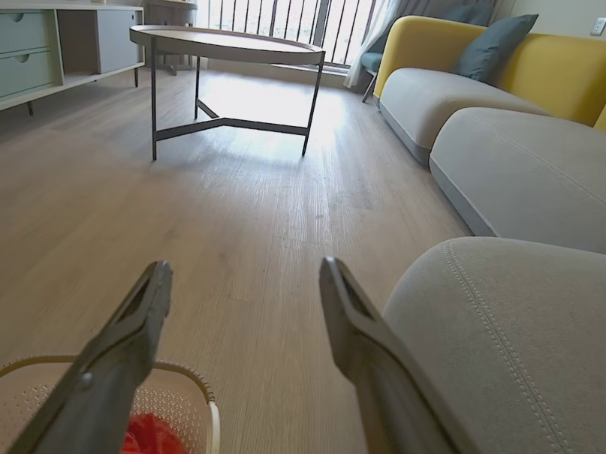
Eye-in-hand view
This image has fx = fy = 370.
(1) how far the basket at <10, 391> from the seat at <558, 347>
Solution: 2.0 ft
(2) what is distance of the basket at <10, 391> to the camera
Solution: 1.3 ft
(3) In this picture, how far from the camera is the seat at <558, 347>?
Solution: 1.2 ft
